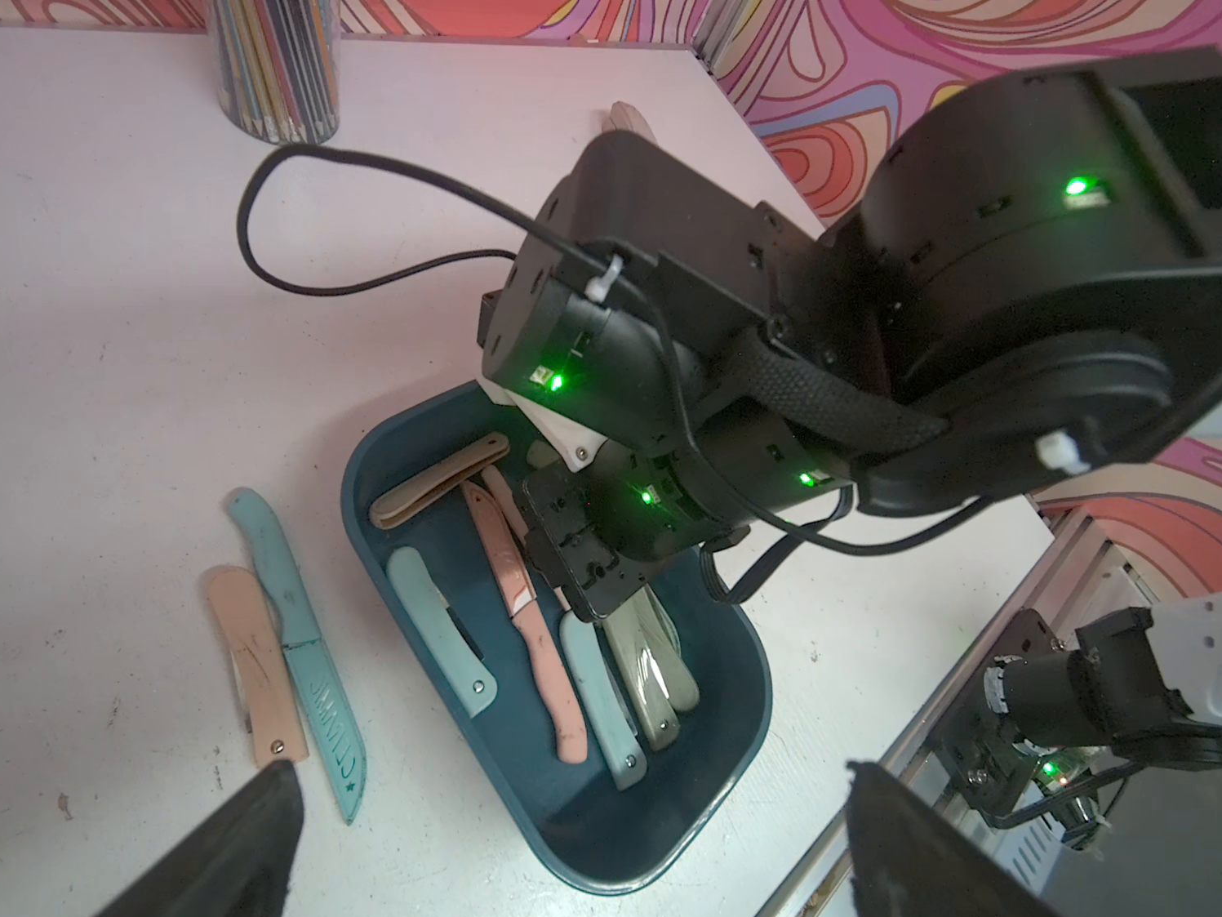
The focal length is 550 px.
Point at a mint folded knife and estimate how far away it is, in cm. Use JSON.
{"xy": [443, 631], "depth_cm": 29.9}
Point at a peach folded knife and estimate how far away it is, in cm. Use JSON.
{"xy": [443, 478], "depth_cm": 32.7}
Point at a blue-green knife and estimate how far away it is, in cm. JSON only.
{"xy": [290, 612], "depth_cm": 27.9}
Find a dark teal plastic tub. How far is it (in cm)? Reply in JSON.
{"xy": [594, 819], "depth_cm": 29.0}
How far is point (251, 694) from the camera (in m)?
0.262
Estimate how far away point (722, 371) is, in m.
0.141
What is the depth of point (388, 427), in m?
0.279
